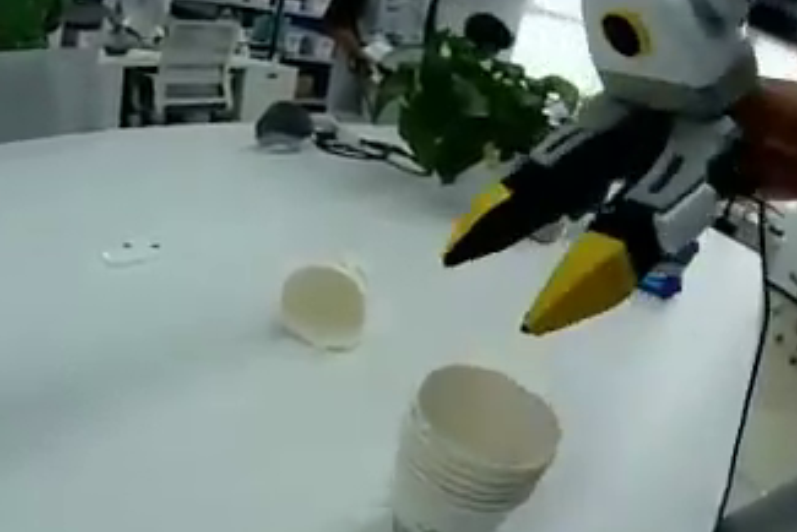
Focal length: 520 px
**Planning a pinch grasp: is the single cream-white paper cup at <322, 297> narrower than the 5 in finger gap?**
yes

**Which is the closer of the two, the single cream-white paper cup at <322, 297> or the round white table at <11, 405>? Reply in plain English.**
The nearer to the camera, of the single cream-white paper cup at <322, 297> and the round white table at <11, 405>, is the round white table.

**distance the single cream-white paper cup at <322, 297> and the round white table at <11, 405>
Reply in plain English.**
The round white table at <11, 405> lies at a distance from the single cream-white paper cup at <322, 297> of about 26.3 cm.

